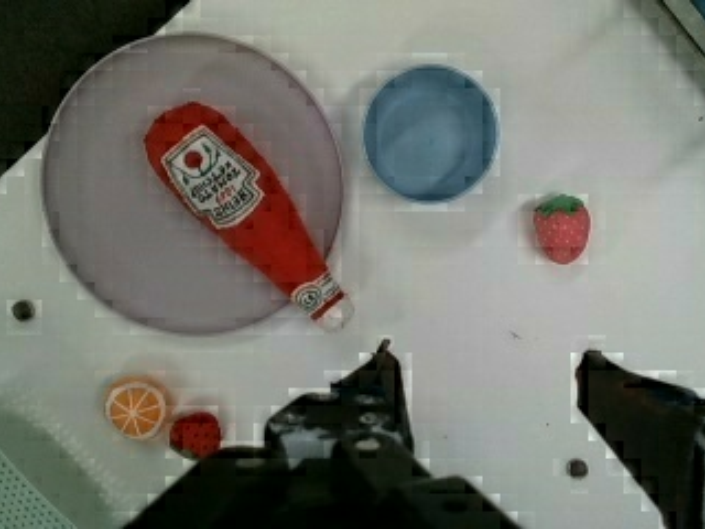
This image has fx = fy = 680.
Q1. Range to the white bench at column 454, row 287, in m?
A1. Its depth is about 0.572 m.

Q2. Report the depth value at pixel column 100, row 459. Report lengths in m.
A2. The depth is 0.560 m.

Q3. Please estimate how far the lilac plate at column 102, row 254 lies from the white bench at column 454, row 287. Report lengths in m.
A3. 0.291 m

